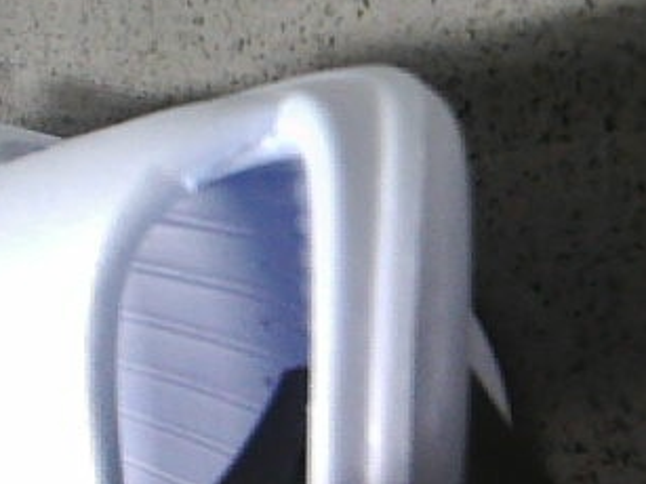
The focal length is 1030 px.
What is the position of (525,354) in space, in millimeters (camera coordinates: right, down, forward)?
(35, 19, 180)

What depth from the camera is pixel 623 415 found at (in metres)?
0.165

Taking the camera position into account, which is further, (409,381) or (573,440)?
(573,440)

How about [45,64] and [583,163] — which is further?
[45,64]

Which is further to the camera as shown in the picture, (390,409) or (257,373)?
(257,373)

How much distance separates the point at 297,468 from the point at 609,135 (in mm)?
97

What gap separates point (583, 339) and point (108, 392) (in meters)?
0.087

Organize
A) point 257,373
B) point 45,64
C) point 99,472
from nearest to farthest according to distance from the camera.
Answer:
point 99,472
point 257,373
point 45,64

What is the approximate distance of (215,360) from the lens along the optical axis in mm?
169

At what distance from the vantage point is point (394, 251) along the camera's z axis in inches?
3.47

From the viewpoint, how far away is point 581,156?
170 millimetres

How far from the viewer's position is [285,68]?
0.233 meters

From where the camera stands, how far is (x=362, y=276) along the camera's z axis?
89 mm

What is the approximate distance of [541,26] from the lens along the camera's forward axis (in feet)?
0.580

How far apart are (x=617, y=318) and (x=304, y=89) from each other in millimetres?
86

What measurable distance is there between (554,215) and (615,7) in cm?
3.6

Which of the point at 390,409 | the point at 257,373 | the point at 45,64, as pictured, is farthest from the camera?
the point at 45,64

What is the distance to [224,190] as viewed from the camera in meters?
0.143

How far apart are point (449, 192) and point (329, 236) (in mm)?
12

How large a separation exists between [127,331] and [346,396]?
0.345 ft

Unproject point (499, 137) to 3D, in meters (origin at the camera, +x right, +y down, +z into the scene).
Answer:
(0.032, -0.019, 0.184)

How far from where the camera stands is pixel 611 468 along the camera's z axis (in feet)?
0.548

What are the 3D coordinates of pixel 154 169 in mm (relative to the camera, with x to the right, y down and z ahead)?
(-18, -8, 111)
